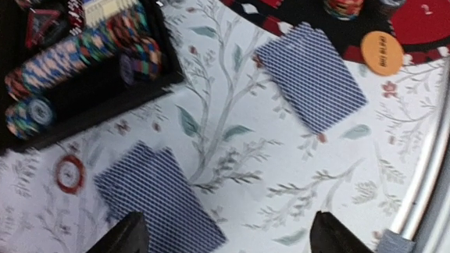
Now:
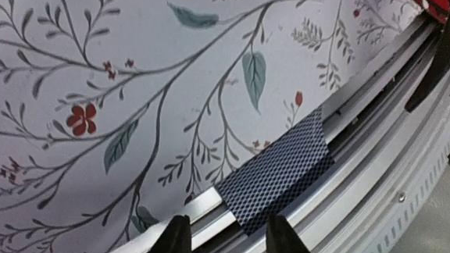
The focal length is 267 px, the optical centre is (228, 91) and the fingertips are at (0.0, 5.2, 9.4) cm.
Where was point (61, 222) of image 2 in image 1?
out of view
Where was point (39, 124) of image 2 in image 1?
out of view
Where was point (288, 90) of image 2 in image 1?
[366, 235]
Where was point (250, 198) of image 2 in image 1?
out of view
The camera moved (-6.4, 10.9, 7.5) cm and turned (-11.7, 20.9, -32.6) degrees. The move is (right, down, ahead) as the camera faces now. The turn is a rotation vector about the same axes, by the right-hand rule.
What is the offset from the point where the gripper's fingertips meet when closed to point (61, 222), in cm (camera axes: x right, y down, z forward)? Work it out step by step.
In image 1: out of view, so can't triangulate
Depth by eye ≈ 10.6 cm
Right of the camera ≈ -8.5 cm
Down from the camera ≈ 6.7 cm
From the fingertips = (right, down, depth) − fingertips = (-8.5, 6.7, 10.6) − (0.0, 5.2, 9.4) = (-8.5, 1.5, 1.2) cm
Between the fingers? no
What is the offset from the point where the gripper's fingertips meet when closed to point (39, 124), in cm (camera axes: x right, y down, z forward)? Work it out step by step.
In image 1: out of view, so can't triangulate
Depth by eye ≈ 10.6 cm
Right of the camera ≈ -9.1 cm
Down from the camera ≈ 1.6 cm
From the fingertips = (right, down, depth) − fingertips = (-9.1, 1.6, 10.6) − (0.0, 5.2, 9.4) = (-9.1, -3.6, 1.2) cm
Between the fingers? no
